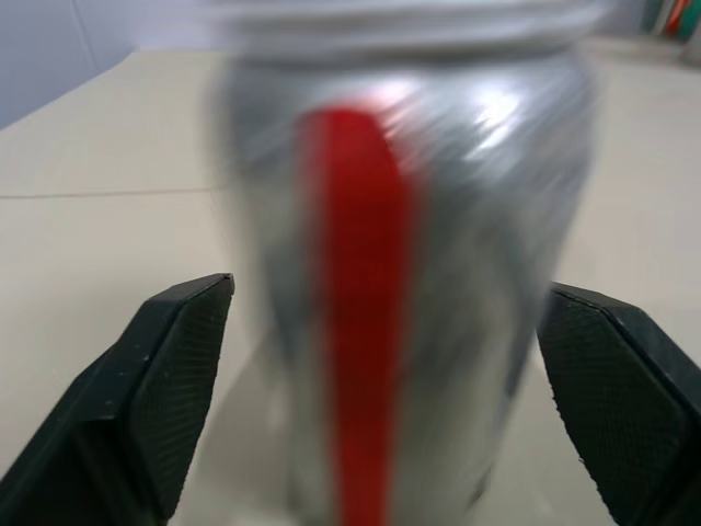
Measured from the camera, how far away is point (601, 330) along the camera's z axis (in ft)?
0.240

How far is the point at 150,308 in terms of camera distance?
0.236 ft

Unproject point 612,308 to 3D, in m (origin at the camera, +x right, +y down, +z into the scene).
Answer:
(0.045, 0.008, 0.075)

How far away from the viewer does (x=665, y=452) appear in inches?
2.33

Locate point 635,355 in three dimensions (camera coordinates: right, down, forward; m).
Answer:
(0.044, 0.014, 0.066)

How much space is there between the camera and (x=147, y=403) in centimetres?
6.0

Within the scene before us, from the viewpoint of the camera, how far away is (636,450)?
0.064 metres

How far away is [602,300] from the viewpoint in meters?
0.078

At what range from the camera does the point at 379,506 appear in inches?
2.82

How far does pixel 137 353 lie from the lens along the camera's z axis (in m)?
0.062

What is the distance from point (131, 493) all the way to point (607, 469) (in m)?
0.073

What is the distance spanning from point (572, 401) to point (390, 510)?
0.039 meters

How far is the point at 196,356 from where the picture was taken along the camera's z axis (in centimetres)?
7.6

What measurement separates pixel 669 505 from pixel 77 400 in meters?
0.082

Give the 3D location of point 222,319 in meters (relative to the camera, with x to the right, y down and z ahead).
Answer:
(-0.028, 0.012, 0.093)
